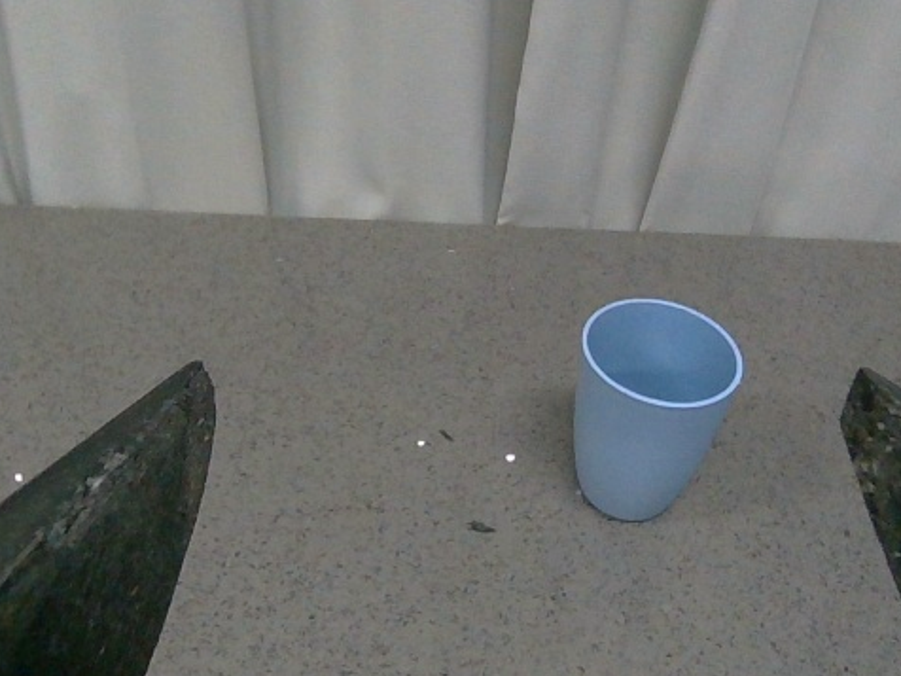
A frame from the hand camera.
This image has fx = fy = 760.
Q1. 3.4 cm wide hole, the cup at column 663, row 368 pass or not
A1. no

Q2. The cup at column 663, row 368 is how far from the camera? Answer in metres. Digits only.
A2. 0.420

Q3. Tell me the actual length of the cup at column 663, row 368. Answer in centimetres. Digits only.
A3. 11.7

